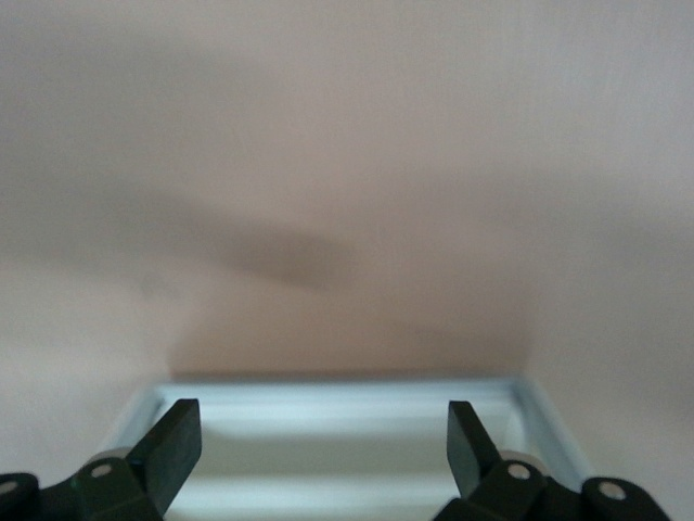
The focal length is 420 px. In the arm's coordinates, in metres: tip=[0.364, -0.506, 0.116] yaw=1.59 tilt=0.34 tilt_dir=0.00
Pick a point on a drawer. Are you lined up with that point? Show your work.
Drawer: at (336, 393)
Going straight down, the gripper lands at: (335, 281)
Offset right in the image ~ -0.002 m
Offset up in the image ~ -0.085 m
Image right, in the arm's axes = (cos(yaw), sin(yaw)) = (cos(1.59), sin(1.59)) = (-0.019, 1.000)
Image up, in the arm's axes = (-sin(yaw), cos(yaw)) = (-1.000, -0.019)
Move = offset right * image right + offset up * image up = -0.002 * (-0.019, 1.000) + (-0.085) * (-1.000, -0.019) = (0.085, 0.000) m
Goal = tip + move = (0.364, -0.506) + (0.085, 0.000) = (0.449, -0.506) m
Distance to move = sqrt(0.085**2 + 0.000**2) = 0.085 m
Lined up (within 0.02 m)? 0.085 >= 0.02, so no
